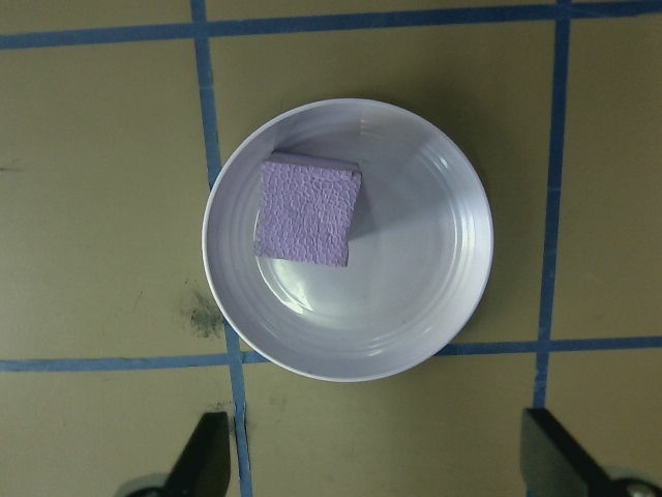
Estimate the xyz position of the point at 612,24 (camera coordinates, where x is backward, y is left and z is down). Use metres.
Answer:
(-0.315, -0.183, -0.147)

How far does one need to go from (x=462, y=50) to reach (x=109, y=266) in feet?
0.970

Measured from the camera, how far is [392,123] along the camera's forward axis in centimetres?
31.6

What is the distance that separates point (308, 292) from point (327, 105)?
0.447ft

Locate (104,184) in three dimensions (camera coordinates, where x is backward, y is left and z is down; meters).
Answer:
(-0.342, 0.166, -0.044)

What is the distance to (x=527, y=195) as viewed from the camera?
0.342 meters

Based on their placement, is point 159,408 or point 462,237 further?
point 159,408

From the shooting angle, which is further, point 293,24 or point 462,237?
point 462,237

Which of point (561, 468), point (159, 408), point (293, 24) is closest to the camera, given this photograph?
point (561, 468)

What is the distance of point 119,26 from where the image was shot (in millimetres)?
317

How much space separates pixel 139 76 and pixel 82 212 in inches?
4.20

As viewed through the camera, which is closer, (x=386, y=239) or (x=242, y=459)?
(x=386, y=239)

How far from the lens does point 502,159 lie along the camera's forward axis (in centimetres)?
33.6

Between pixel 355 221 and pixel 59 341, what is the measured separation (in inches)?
9.77

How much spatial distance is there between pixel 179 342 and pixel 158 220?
0.317 feet

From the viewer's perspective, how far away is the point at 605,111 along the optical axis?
0.328 meters

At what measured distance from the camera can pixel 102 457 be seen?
39.6cm

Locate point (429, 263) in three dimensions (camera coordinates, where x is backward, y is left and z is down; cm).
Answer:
(-35.2, -6.8, 1.3)

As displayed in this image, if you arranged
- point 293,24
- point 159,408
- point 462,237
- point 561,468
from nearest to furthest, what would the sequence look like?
point 561,468 < point 293,24 < point 462,237 < point 159,408

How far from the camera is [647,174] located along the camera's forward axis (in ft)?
1.109

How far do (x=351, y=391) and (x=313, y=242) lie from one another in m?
0.150

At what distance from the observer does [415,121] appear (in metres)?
0.309

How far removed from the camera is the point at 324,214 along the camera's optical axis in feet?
0.938
